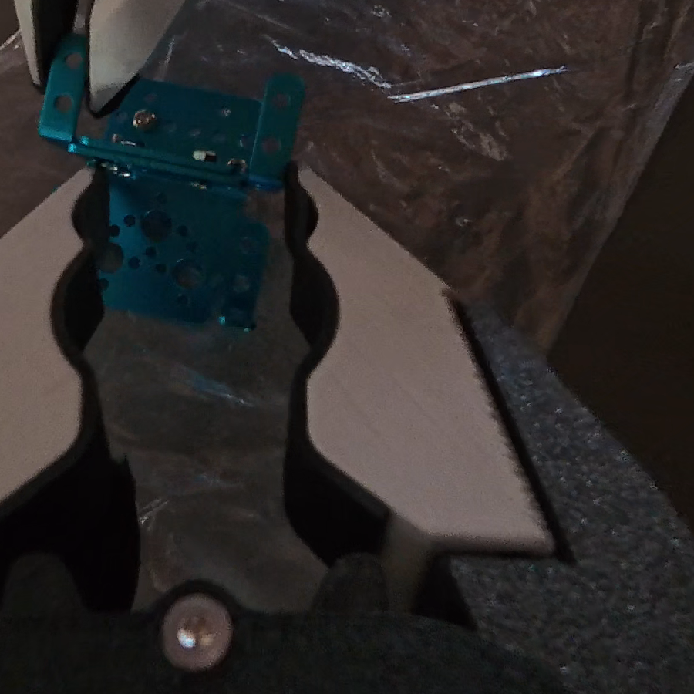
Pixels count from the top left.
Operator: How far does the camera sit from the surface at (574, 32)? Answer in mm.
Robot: Looks like 204 millimeters.
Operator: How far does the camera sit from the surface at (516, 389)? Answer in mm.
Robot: Looks like 88 millimeters.
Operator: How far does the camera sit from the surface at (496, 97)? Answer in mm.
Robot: Looks like 193 millimeters.
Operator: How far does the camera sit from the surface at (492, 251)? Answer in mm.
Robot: Looks like 185 millimeters.
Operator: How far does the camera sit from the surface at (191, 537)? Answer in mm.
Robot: Looks like 152 millimeters.
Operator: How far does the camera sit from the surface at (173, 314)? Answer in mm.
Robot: Looks like 151 millimeters.
